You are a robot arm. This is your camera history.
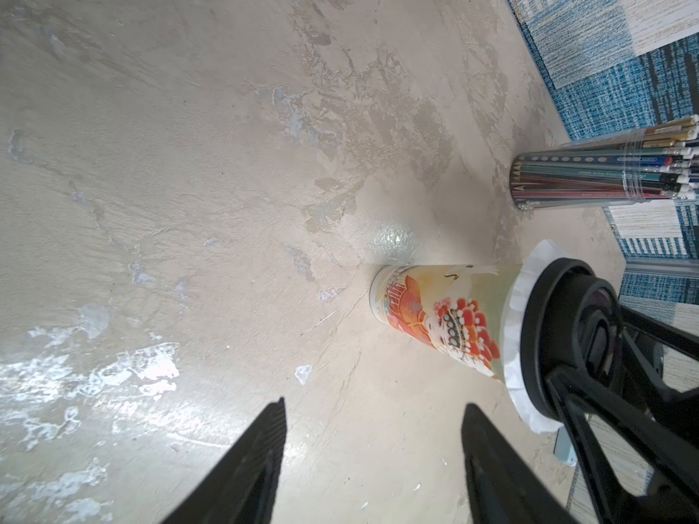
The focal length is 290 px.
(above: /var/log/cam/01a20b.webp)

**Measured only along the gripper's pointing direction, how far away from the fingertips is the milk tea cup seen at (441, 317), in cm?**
11

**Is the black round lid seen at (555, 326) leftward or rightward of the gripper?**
right

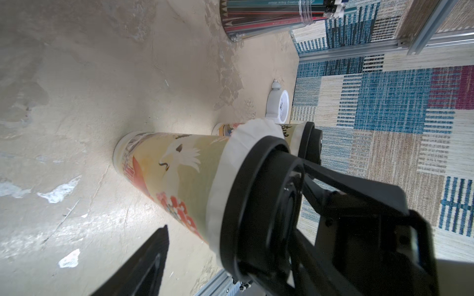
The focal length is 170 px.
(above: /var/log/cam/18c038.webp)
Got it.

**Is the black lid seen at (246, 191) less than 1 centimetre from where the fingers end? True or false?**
False.

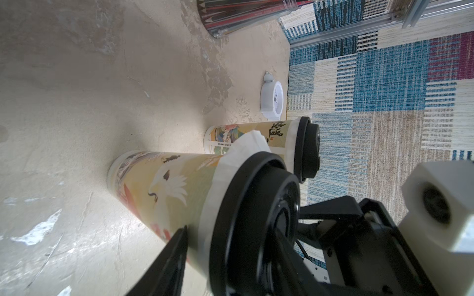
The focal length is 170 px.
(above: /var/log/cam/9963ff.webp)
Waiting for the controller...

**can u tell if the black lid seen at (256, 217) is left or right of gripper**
right

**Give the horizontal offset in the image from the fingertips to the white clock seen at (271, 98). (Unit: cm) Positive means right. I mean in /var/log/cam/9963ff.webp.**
12

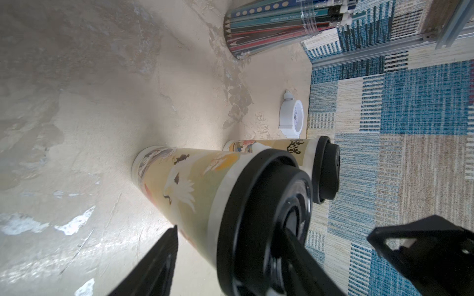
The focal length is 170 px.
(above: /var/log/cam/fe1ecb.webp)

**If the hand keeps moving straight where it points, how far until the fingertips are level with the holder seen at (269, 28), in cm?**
25

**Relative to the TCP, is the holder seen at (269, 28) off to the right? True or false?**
True.

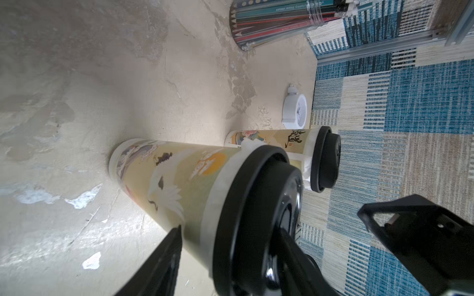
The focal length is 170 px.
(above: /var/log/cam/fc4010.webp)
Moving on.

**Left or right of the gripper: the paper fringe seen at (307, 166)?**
right

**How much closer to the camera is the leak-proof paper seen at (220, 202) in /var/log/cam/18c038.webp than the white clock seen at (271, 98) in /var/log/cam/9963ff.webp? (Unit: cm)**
39

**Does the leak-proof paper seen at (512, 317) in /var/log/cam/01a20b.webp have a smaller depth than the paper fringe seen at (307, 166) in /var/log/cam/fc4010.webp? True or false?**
True.

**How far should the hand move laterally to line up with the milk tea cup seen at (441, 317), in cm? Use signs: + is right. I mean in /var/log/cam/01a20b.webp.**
5

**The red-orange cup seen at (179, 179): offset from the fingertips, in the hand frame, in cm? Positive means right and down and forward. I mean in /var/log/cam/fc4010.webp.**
(-3, -2, 2)

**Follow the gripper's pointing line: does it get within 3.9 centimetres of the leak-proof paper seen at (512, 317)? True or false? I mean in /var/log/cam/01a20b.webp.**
False.

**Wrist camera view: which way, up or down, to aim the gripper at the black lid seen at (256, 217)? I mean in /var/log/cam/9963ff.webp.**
up

